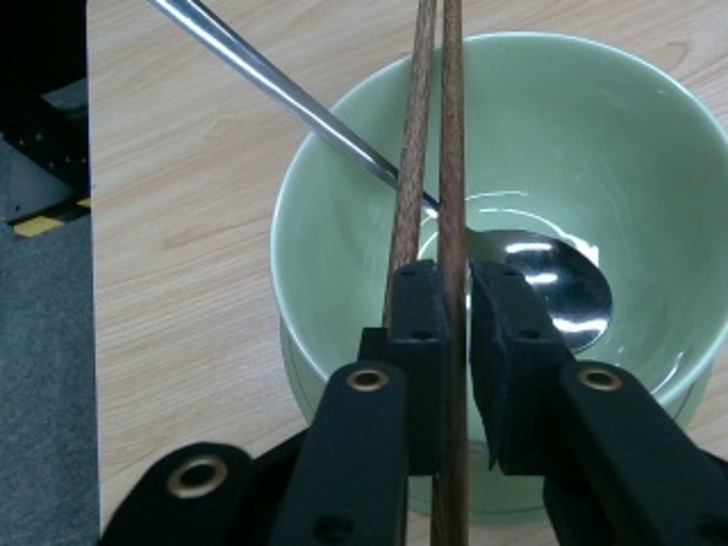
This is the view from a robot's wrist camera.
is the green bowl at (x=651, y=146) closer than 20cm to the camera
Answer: yep
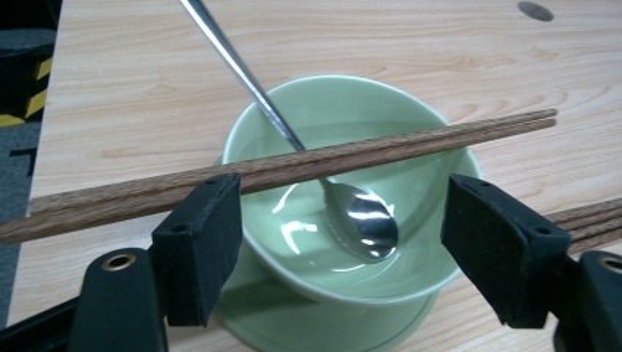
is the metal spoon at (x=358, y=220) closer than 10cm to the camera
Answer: nope
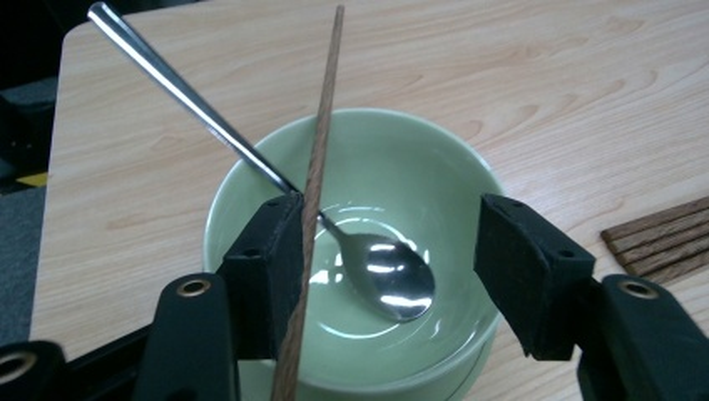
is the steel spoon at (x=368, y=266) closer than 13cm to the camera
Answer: nope
